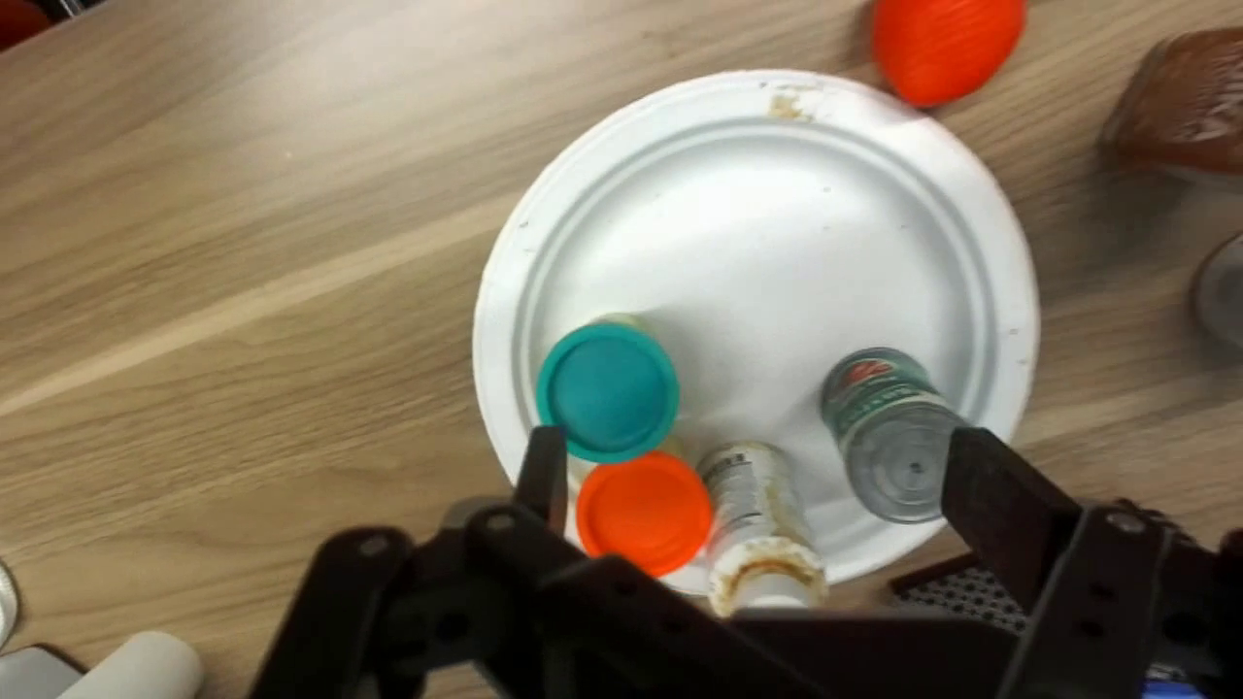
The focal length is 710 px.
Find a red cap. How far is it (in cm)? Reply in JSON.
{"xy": [645, 508], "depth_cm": 26.8}
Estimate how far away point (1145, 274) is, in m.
0.278
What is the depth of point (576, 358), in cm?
25.0
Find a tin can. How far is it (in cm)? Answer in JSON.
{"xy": [890, 420], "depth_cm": 23.8}
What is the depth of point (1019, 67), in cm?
25.6
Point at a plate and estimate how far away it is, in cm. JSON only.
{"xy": [765, 212], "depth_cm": 27.9}
